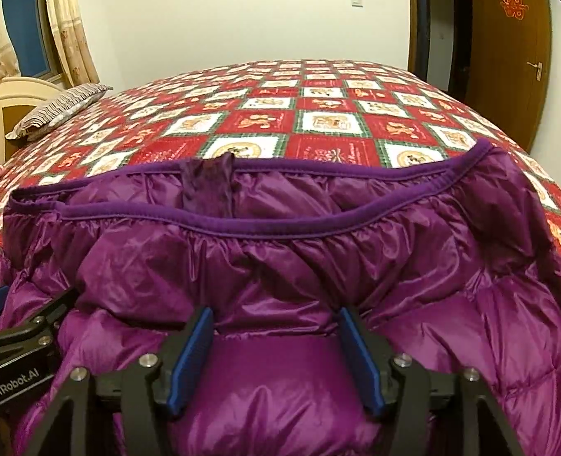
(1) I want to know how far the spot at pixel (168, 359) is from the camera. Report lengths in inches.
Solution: 2.8
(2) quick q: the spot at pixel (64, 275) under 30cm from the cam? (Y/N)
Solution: Y.
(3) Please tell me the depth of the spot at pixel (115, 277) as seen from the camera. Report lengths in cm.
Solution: 10.1
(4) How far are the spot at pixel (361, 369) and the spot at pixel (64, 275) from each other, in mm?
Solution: 179
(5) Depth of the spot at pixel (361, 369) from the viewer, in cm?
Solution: 7.6
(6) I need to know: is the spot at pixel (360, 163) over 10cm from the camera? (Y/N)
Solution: Y.
